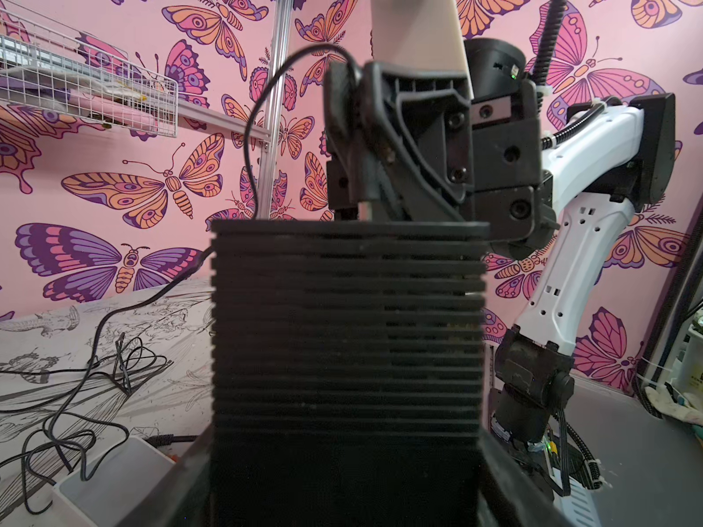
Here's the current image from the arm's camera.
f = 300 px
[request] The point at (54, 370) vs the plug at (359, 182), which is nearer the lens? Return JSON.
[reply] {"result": "plug at (359, 182)"}
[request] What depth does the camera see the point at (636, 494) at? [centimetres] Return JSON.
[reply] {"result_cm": 40.1}
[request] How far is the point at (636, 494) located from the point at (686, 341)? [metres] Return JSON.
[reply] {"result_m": 0.387}
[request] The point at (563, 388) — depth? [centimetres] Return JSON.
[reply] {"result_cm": 38.6}
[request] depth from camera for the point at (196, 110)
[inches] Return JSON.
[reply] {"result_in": 26.6}
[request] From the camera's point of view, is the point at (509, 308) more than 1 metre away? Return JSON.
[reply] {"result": false}
